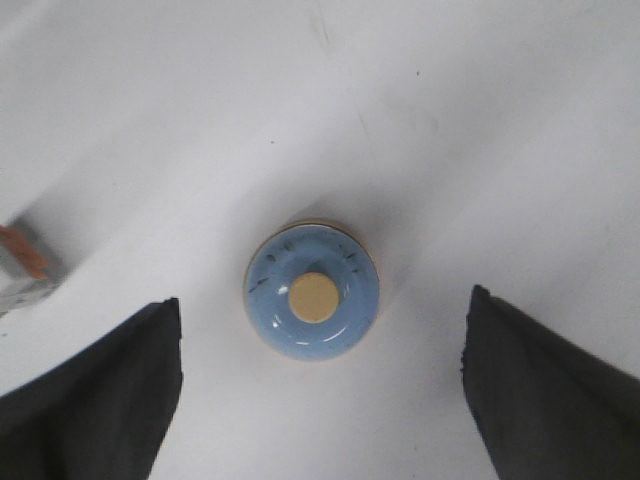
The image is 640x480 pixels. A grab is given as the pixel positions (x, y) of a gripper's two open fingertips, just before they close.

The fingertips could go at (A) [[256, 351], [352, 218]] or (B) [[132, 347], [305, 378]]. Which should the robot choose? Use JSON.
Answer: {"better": "A", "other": "slips"}

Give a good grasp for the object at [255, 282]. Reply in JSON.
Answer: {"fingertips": [[225, 277], [397, 297]]}

